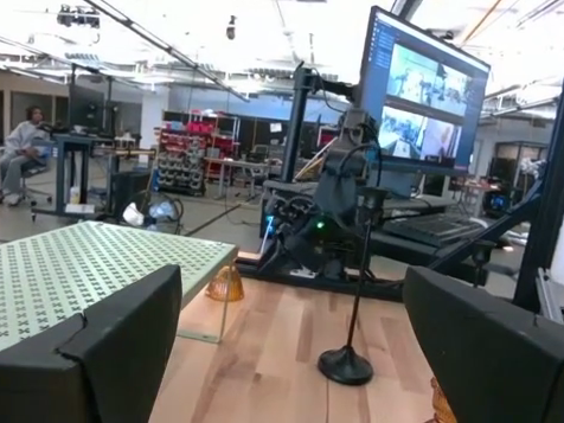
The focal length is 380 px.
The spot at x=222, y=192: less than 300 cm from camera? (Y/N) N
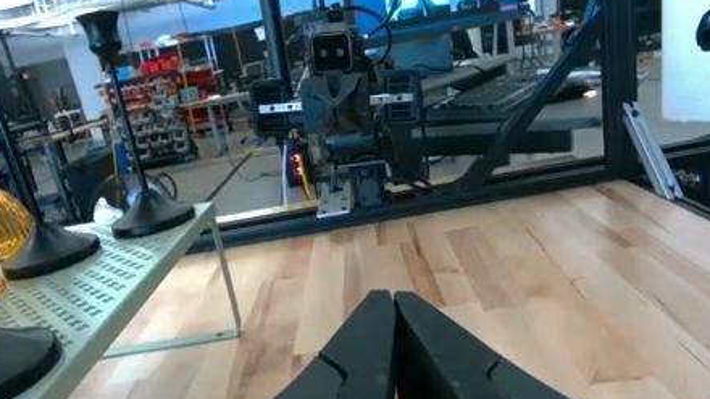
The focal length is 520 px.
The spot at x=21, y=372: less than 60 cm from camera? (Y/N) Y
